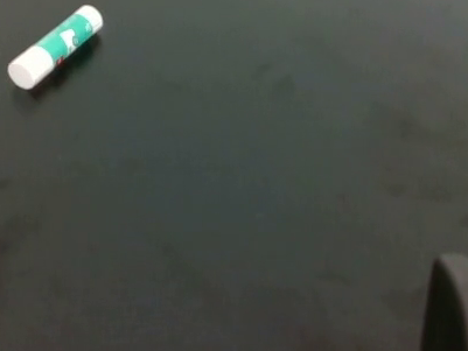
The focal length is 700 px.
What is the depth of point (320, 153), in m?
0.405
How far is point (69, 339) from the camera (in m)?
0.306
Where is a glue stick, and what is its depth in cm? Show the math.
Pixel: (47, 54)
Edges: (46, 35), (64, 57)
Span in the image = √((64 - 46)² + (57 - 35)²) = 28 px
True span ≈ 1.8 cm
Depth = focal length × true span / span in the image = 700 × 1.8 / 28 = 45.0 cm
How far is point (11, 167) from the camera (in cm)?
38.0
